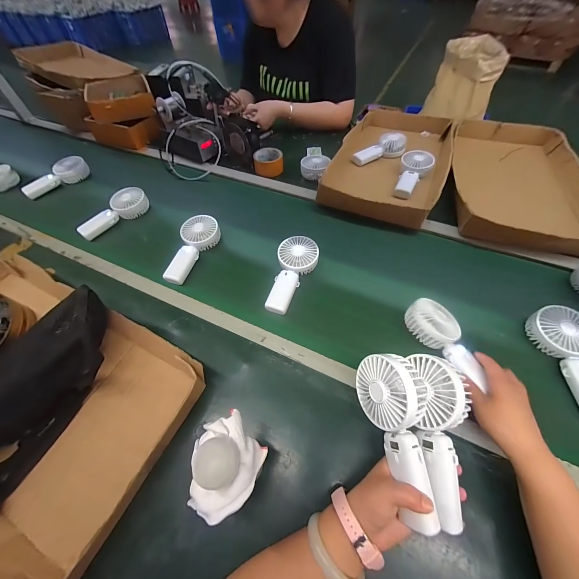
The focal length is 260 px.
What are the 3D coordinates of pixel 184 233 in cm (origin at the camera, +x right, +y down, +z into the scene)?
(-24.4, -13.0, 60.5)

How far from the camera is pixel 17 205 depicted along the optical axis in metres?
0.74

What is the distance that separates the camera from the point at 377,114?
89.9 cm

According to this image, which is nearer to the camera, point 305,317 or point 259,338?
point 259,338

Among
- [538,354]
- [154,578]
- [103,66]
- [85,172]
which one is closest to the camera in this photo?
[154,578]

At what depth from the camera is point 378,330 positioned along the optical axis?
0.52 meters

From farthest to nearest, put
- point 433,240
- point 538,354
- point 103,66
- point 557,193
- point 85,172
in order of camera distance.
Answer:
point 103,66 > point 85,172 > point 557,193 > point 433,240 > point 538,354

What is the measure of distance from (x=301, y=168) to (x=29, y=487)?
2.754 ft

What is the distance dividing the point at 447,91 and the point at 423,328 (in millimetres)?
1677

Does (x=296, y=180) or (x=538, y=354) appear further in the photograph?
(x=296, y=180)

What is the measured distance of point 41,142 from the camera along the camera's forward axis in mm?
1007

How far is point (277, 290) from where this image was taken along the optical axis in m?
0.53

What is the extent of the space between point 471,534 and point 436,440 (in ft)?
0.47

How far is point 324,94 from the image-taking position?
0.90m

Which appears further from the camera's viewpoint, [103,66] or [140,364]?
[103,66]

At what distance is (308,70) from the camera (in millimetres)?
872

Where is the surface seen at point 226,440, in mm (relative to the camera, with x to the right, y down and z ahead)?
(-65, 156, 269)

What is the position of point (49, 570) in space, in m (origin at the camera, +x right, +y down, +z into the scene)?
(-0.282, 0.330, 0.307)

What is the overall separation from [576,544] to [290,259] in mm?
516

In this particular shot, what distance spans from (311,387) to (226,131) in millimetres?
765

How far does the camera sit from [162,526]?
340mm

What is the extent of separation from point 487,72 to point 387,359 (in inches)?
70.31

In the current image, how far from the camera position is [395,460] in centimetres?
30.1
